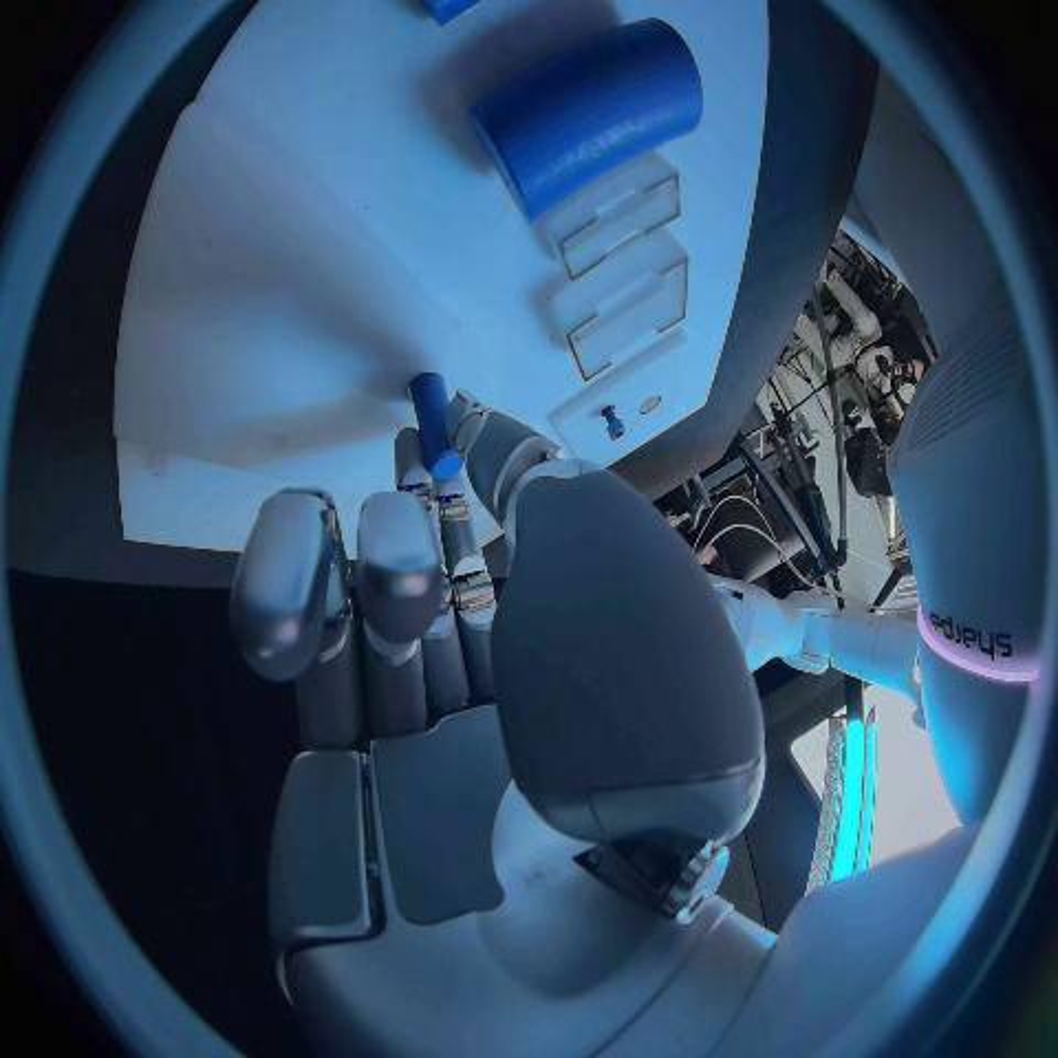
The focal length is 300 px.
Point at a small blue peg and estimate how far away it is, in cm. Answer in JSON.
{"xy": [430, 422], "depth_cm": 11.8}
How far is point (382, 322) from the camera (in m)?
0.102
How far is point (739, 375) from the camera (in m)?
0.283
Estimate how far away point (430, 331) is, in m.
0.116
